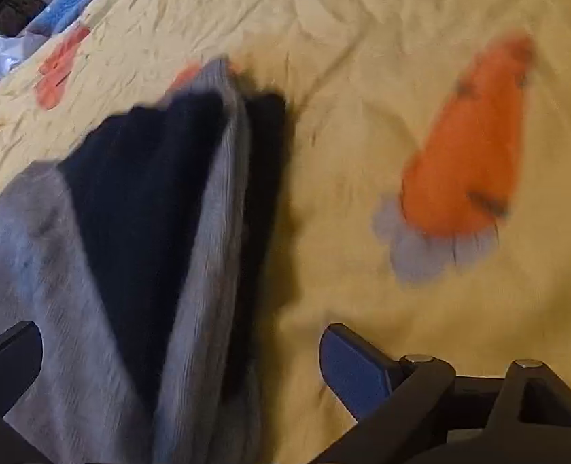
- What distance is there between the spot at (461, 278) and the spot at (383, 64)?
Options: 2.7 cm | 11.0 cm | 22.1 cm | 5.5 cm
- 11.0 cm
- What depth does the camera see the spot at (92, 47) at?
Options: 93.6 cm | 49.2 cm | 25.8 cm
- 49.2 cm
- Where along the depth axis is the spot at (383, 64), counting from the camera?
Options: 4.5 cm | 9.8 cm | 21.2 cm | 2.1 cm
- 21.2 cm
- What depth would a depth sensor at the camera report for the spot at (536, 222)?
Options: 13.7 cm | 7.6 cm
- 13.7 cm
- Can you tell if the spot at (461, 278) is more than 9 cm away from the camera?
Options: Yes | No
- Yes
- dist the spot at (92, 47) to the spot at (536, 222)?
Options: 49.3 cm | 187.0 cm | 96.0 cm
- 49.3 cm
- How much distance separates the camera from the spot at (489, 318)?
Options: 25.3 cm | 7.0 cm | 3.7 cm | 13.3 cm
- 13.3 cm
